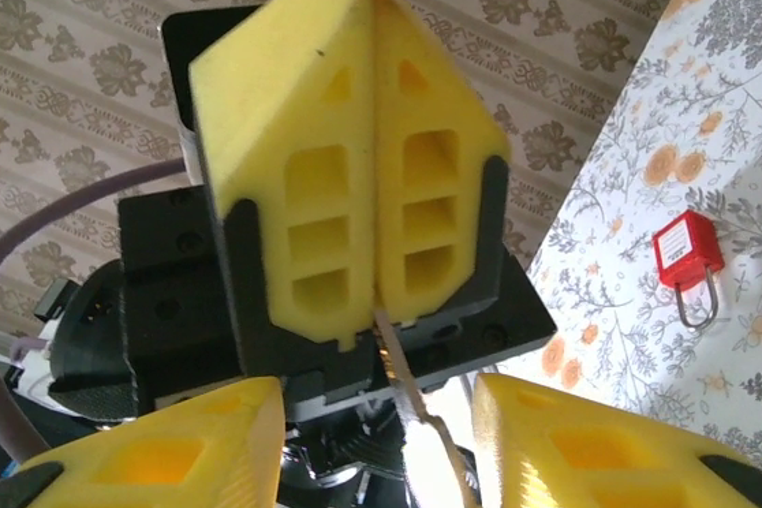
how long is the red padlock

7.9 centimetres

